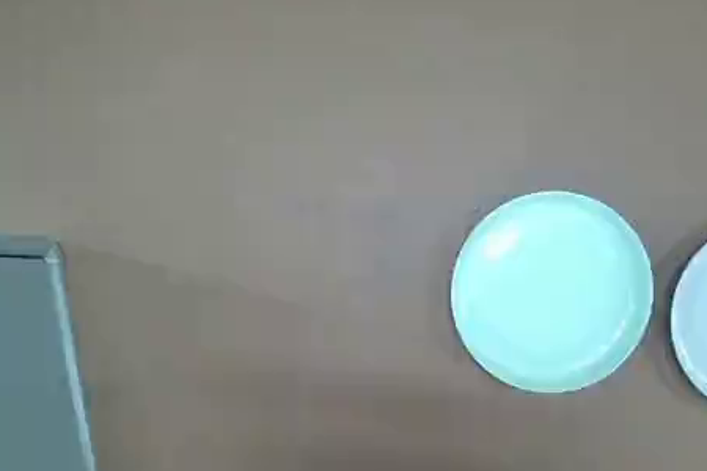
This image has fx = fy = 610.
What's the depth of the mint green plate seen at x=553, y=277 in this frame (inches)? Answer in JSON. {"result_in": 22.5}
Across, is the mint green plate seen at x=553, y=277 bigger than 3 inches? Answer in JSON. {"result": true}
